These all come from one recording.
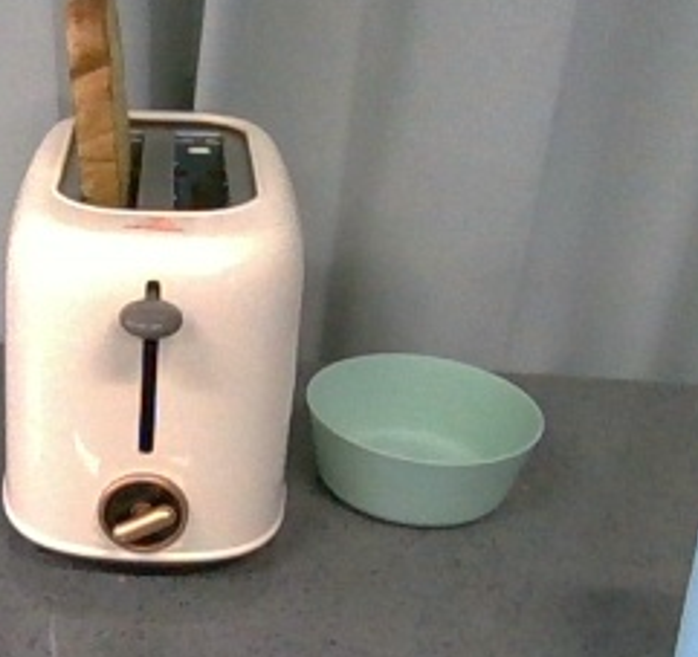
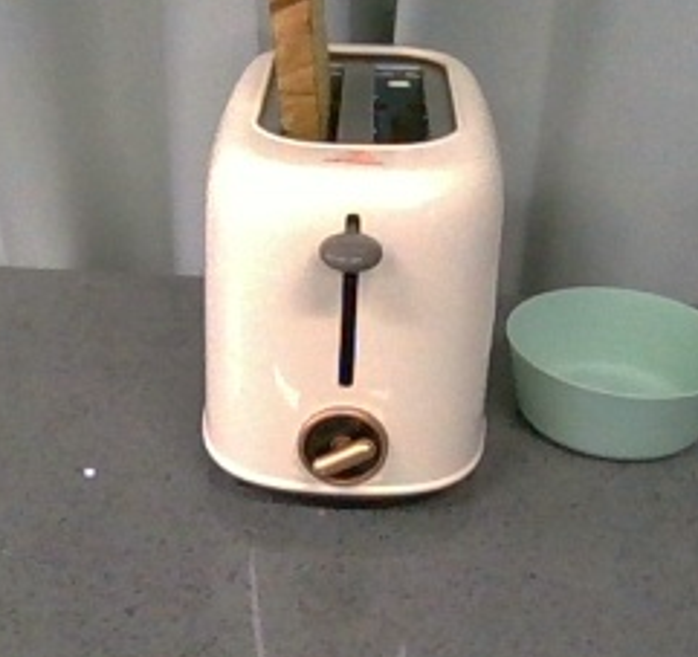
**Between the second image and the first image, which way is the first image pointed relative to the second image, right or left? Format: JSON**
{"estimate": "right"}

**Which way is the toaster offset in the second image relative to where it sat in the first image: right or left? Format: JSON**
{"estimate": "right"}

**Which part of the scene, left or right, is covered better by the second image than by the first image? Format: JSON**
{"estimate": "left"}

